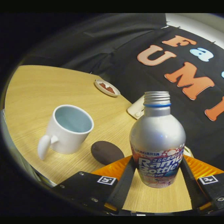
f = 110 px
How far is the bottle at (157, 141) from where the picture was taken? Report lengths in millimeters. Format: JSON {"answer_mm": 92}
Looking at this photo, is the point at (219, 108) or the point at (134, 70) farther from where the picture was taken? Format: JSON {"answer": "point at (134, 70)"}
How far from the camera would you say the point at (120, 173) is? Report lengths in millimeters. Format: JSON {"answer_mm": 97}
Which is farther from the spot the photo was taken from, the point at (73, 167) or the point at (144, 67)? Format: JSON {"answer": "point at (144, 67)"}
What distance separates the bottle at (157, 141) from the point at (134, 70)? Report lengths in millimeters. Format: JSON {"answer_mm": 986}
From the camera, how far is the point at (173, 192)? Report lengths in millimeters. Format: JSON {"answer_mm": 227}
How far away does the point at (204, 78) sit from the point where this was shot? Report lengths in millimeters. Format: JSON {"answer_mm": 593}
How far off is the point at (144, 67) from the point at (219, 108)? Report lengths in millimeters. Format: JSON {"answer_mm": 809}
